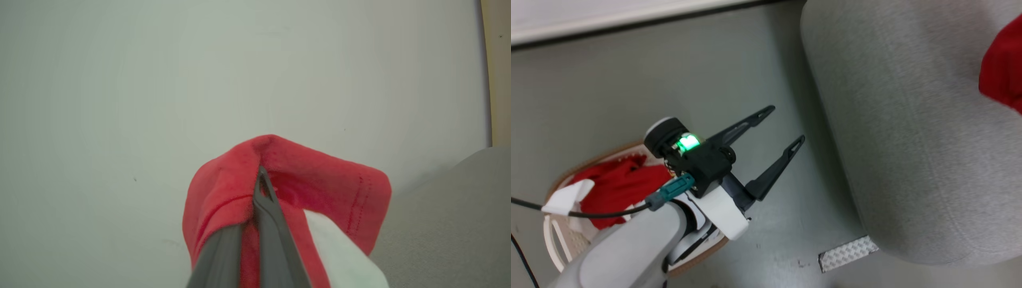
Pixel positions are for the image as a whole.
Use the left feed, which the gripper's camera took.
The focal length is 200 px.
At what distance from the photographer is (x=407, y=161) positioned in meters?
0.613

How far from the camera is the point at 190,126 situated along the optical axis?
41.7 cm

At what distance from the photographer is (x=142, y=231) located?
411mm

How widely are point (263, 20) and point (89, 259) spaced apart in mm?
633

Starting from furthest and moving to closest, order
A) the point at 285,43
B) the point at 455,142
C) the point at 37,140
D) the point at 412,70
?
the point at 455,142, the point at 412,70, the point at 285,43, the point at 37,140

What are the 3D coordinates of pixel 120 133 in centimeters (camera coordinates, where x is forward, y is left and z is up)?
(38.1, 26.6, 5.3)

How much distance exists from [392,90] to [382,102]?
54 mm

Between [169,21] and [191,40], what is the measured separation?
51 millimetres

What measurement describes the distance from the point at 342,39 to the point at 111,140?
586 millimetres

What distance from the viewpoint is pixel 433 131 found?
25.16 inches

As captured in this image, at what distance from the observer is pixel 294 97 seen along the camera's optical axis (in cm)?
47.6

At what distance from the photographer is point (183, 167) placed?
0.423 metres

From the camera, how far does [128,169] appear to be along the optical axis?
0.392 meters

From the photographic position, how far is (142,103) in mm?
387

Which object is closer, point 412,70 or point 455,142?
point 412,70

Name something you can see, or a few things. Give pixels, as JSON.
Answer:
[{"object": "red garment", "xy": [319, 172]}]

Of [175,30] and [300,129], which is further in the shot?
[300,129]

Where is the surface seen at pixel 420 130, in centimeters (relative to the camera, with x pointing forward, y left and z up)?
(61.5, -53.7, 9.7)
